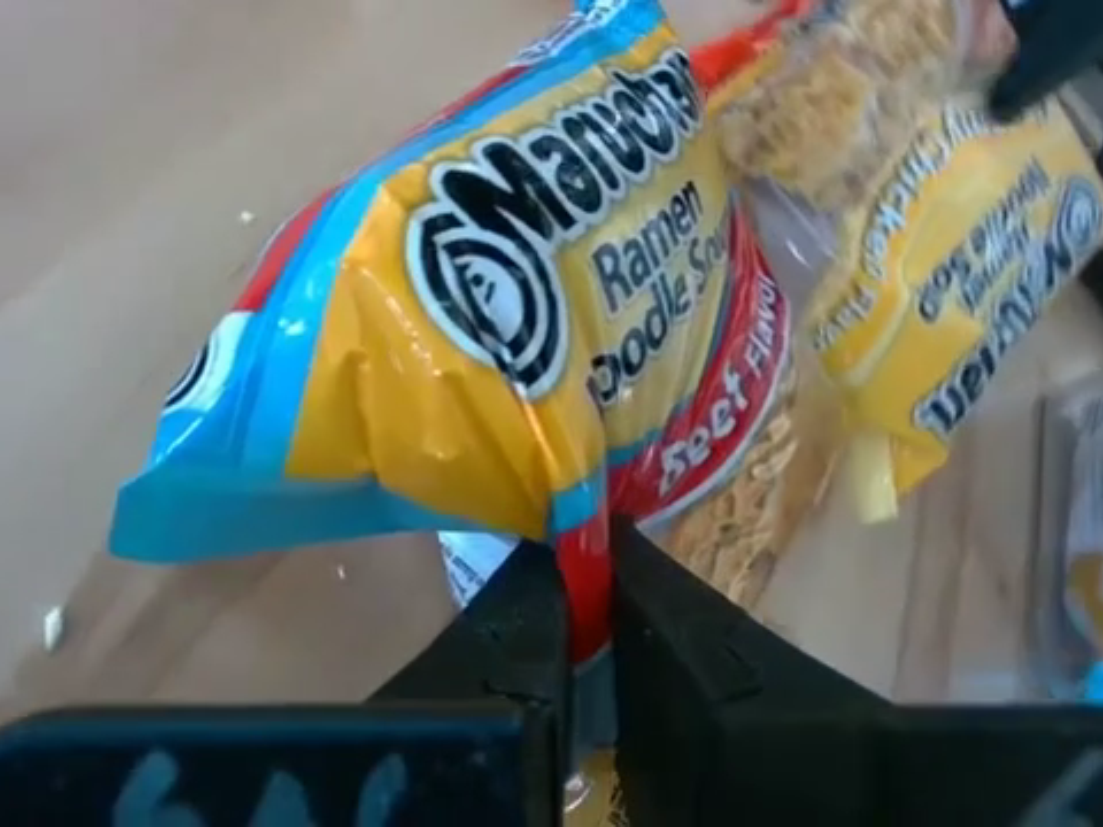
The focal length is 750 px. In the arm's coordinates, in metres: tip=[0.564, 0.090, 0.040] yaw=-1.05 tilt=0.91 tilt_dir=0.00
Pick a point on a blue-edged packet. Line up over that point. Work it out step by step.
Blue-edged packet: pixel (463, 302)
Where the gripper would land: (460, 589)
Offset right in the picture ≈ -0.034 m
Offset up in the picture ≈ 0.016 m
Picture right, in the arm's axes = (cos(yaw), sin(yaw)) = (cos(-1.05), sin(-1.05)) = (0.498, -0.867)
Picture up, in the arm's axes = (-sin(yaw), cos(yaw)) = (0.867, 0.498)
Move = offset right × picture right + offset up × picture up = -0.034 × (0.498, -0.867) + 0.016 × (0.867, 0.498) = (-0.003, 0.037) m
Target = tip + move = (0.564, 0.090) + (-0.003, 0.037) = (0.561, 0.127) m
Length of the move = √((-0.003)² + 0.037²) = 0.037 m
Lined up before moving (within 0.02 m)? 0.037 ≥ 0.02, so no
